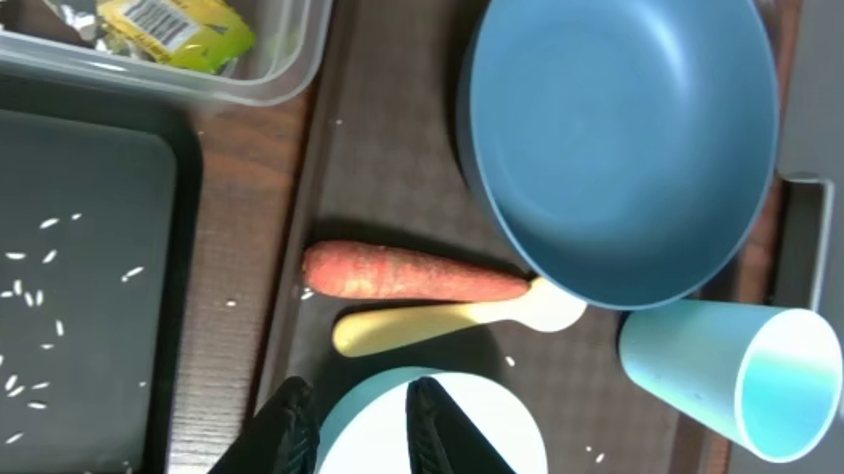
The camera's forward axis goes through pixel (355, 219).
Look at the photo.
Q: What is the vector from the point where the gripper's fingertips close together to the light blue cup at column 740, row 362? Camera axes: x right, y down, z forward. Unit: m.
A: 0.181, 0.034, 0.148
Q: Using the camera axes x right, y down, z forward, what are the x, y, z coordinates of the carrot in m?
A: -0.003, 0.023, 0.242
